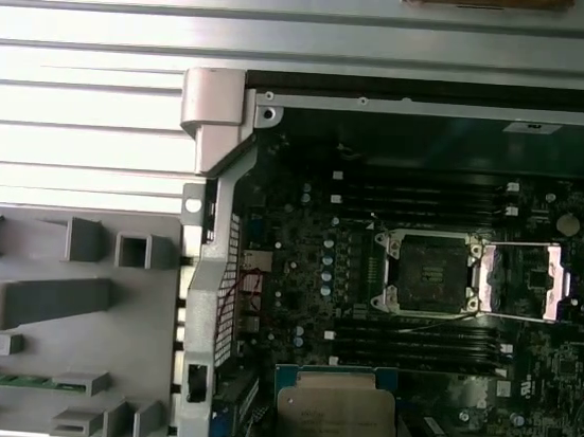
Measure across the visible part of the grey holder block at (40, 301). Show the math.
True span ≈ 2.7 cm
Endpoints: (40, 280), (41, 319)
Span in the image = √((41 - 40)² + (319 - 280)²) = 39 px
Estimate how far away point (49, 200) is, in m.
0.399
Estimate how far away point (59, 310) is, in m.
0.314
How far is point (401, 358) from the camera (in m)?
0.361
